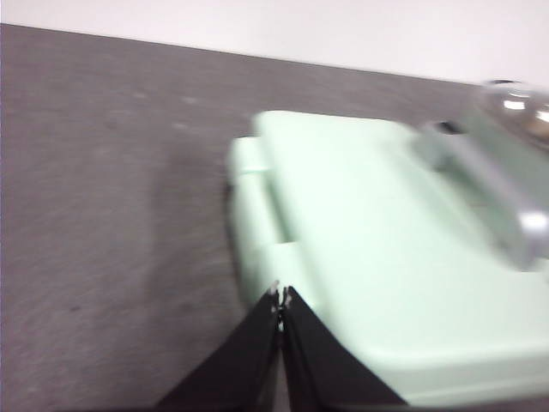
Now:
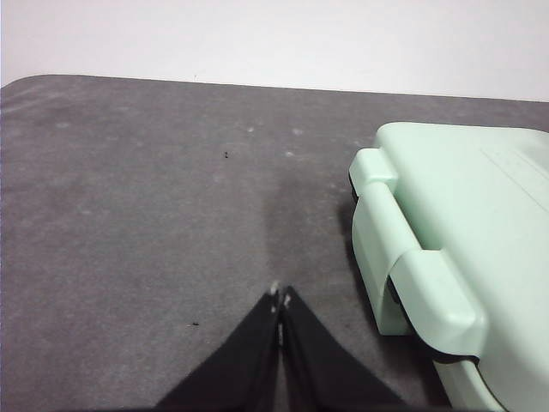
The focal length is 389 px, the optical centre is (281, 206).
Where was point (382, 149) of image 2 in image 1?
[258, 139]
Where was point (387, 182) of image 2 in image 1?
[259, 174]
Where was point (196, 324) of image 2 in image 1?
[76, 309]
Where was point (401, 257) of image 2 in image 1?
[262, 249]
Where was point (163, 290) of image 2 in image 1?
[41, 277]
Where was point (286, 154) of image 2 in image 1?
[176, 126]
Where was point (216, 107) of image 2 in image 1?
[102, 66]
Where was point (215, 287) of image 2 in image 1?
[97, 271]
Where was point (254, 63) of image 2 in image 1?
[145, 16]
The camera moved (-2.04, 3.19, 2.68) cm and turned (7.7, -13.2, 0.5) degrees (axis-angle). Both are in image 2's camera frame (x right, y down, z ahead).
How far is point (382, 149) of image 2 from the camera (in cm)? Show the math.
Match in image 1: (258, 139)
Lens distortion: small
Corrected for the turn = (258, 139) rotated by (-7.7, 13.2, -0.5) degrees = (348, 191)
Disparity in y = 191 − 149 = 42 px
Pixels from centre = 191 − 206 = -15 px
Depth = (focal length × move down − pixels from centre × move ahead) ÷ disparity = (389 × 3.19 − (-15) × 2.68) ÷ 42 = (1240.91 − (-40.2)) ÷ 42 = 1281.11 ÷ 42 = 30.5 cm
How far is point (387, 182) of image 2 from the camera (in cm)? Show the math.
Match in image 1: (259, 174)
Lens distortion: small
Corrected for the turn = (259, 174) rotated by (-7.7, 13.2, -0.5) degrees = (349, 226)
Disparity in y = 226 − 182 = 44 px
Pixels from centre = 226 − 206 = 20 px
Depth = (focal length × move down − pixels from centre × move ahead) ÷ disparity = (389 × 3.19 − 20 × 2.68) ÷ 44 = (1240.91 − 53.6) ÷ 44 = 1187.31 ÷ 44 = 27.0 cm
